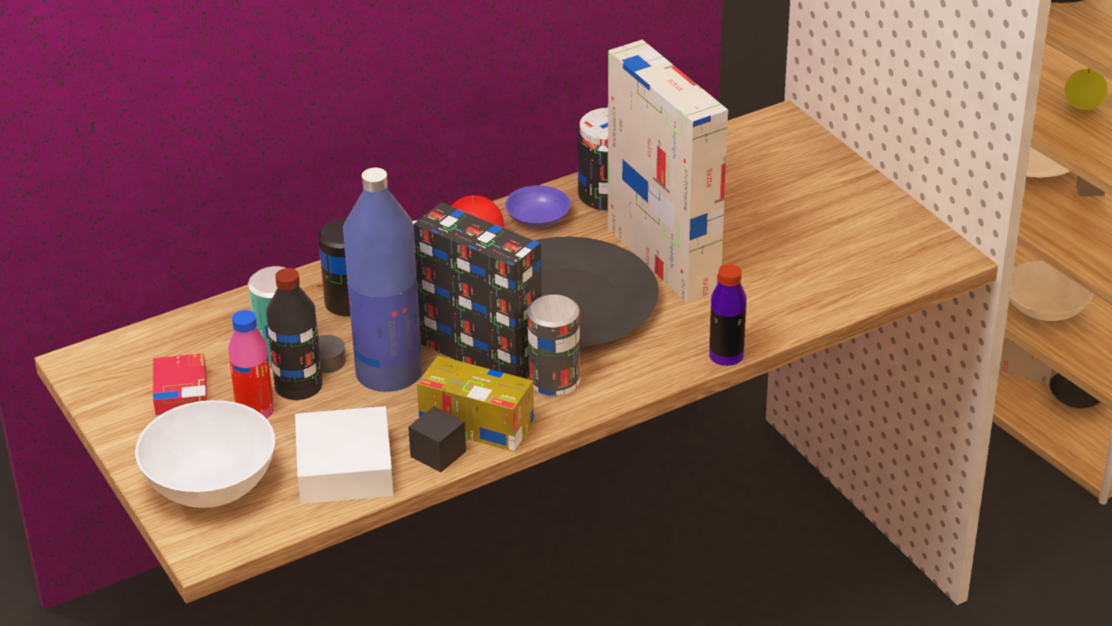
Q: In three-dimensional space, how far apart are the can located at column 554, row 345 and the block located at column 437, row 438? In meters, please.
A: About 0.20 metres.
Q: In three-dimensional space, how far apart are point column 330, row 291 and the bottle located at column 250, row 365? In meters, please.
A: About 0.24 metres.
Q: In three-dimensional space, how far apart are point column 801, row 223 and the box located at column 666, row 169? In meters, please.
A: About 0.31 metres.
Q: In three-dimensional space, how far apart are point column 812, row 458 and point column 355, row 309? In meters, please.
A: About 1.17 metres.
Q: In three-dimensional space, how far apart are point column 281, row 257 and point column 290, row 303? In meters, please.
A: About 0.58 metres.
